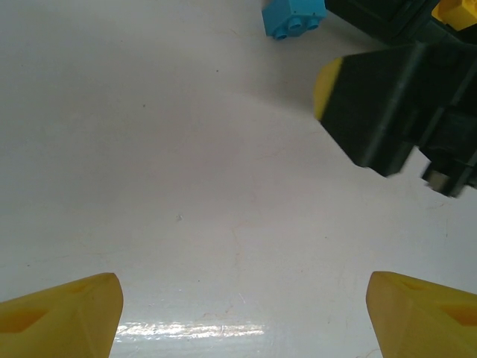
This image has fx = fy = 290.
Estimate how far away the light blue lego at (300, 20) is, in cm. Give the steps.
Real size ~ 4.2 cm
Edges: (263, 20), (321, 20)
Size in pixels = 321 - 263 = 58 px
Depth = focal length * real size / size in pixels = 290 * 4.2 / 58 = 21.0 cm
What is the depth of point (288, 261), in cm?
22.3
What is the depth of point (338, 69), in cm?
15.0
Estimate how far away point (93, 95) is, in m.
0.17
